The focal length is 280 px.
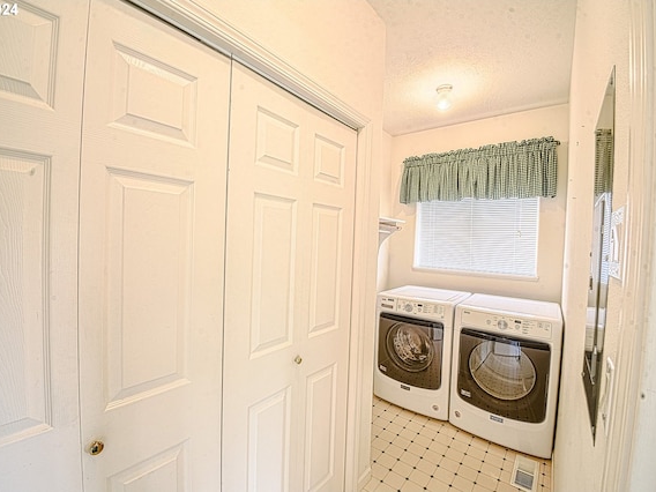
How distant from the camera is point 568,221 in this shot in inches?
72.0

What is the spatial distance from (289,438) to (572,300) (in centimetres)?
151

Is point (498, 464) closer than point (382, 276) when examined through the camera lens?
Yes

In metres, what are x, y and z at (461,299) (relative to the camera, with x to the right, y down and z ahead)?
(1.14, 0.46, 2.31)

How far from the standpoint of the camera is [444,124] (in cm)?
288

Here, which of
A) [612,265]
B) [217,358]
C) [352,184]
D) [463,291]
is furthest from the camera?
[463,291]

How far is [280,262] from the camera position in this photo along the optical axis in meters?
1.14

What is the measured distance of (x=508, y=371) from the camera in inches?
75.5

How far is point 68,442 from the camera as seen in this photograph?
2.14ft

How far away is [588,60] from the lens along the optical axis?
101 cm

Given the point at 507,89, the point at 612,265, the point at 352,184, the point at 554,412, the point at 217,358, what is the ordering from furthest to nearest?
the point at 507,89 > the point at 554,412 > the point at 352,184 > the point at 217,358 > the point at 612,265

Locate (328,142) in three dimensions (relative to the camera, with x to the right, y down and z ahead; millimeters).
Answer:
(6, -494, 1322)

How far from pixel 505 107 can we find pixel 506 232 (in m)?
1.15

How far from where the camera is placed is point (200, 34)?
84 cm

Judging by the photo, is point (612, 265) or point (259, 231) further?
point (259, 231)

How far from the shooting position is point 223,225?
3.07 feet

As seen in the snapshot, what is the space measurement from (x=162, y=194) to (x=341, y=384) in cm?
124

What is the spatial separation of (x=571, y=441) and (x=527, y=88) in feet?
7.90

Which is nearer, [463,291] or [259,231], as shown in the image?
[259,231]

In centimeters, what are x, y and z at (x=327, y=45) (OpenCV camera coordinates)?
(0, -89, 122)

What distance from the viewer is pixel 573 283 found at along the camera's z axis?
1332 mm

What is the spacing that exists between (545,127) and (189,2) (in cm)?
287

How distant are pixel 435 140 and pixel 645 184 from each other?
2.96 metres
